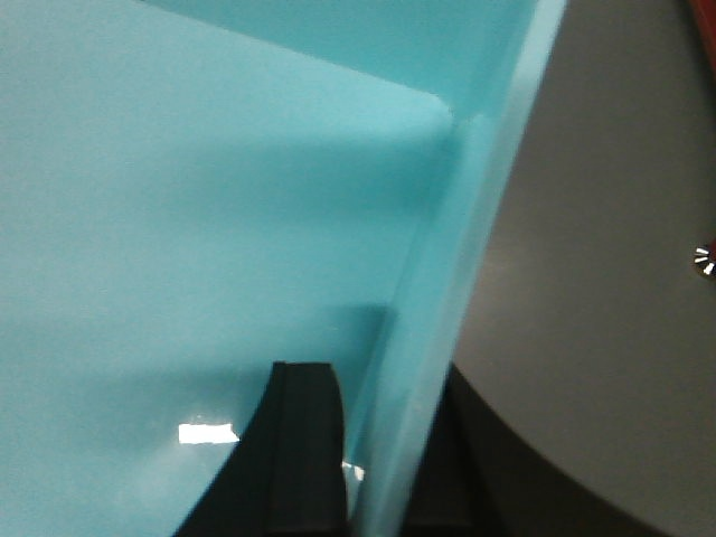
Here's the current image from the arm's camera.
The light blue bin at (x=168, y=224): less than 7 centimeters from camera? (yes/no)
no
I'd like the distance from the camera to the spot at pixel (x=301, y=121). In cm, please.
roughly 16.7 centimeters
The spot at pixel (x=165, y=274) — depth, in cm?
roughly 16.2 centimeters
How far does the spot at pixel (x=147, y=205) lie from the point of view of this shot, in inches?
roughly 6.4 inches
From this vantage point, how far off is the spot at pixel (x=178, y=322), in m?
roughly 0.163 meters
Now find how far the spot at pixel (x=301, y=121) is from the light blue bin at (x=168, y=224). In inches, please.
roughly 2.0 inches
